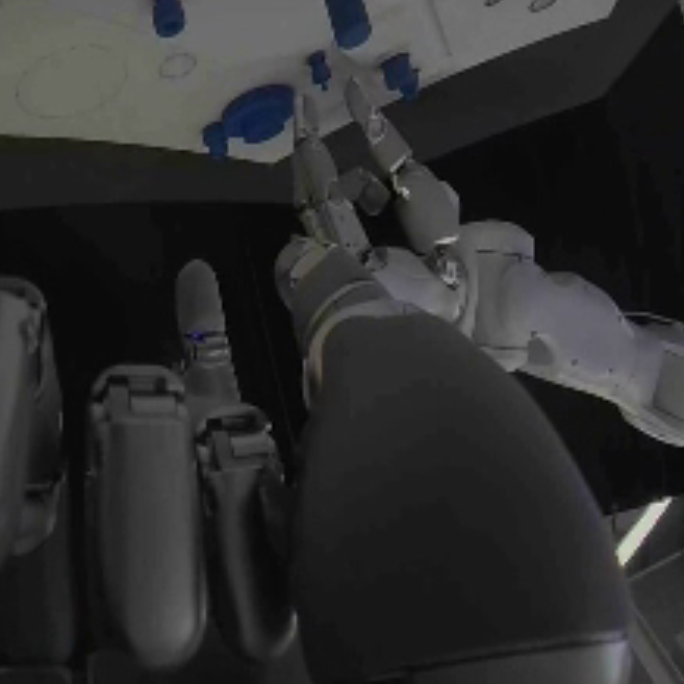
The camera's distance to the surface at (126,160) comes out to 31.1 cm.
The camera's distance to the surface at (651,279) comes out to 116.2 cm.
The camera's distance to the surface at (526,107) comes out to 60.9 cm.
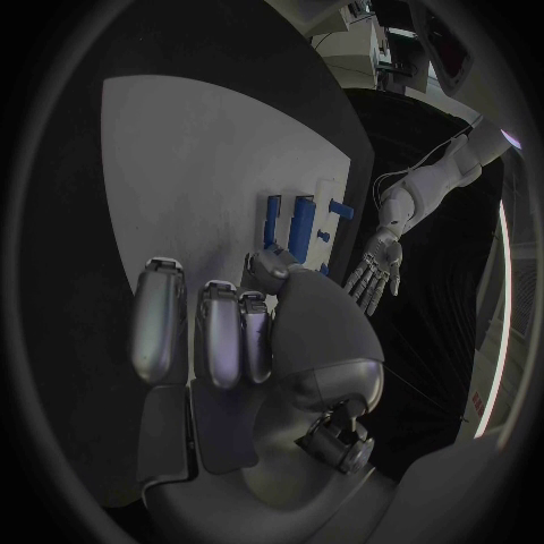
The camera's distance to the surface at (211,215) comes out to 12.1 cm.
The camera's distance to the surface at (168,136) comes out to 7.3 cm.
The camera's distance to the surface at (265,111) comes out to 11.9 cm.
